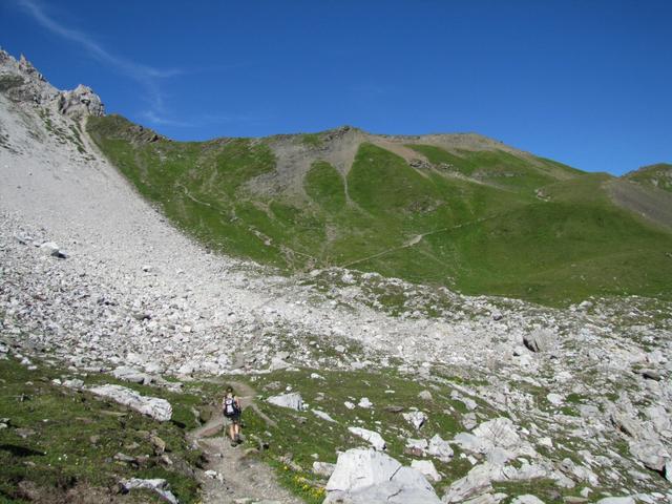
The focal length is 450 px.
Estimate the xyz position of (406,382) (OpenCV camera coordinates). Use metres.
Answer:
(4.34, 8.01, 27.78)

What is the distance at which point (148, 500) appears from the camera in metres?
12.2

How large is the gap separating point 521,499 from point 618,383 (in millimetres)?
18294

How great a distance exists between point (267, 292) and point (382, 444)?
105 feet

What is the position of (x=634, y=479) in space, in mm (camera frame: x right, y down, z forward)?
(13526, 10293, 20531)

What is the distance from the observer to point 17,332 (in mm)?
24375

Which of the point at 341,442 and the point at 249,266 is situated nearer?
the point at 341,442

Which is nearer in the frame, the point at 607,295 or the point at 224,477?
the point at 224,477

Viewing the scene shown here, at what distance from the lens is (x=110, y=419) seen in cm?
1595

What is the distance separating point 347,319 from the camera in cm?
4309

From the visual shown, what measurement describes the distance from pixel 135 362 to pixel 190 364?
3.05 m

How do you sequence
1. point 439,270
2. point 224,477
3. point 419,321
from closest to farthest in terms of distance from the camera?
point 224,477
point 419,321
point 439,270

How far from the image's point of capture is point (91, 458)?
13.2 metres

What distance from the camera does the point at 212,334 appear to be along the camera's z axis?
33.0 m

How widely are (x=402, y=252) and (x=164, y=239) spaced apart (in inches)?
1424

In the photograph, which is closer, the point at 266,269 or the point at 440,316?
the point at 440,316

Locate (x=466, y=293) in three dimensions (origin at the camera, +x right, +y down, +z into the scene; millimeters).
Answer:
(16289, 5168, 56500)

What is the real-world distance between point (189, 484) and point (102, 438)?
3.16 meters

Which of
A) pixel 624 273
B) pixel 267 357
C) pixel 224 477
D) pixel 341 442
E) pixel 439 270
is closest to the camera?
pixel 224 477

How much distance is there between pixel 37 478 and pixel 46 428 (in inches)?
123

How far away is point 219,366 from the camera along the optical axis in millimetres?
27984

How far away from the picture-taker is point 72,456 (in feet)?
42.8

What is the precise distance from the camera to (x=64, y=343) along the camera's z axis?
25266mm
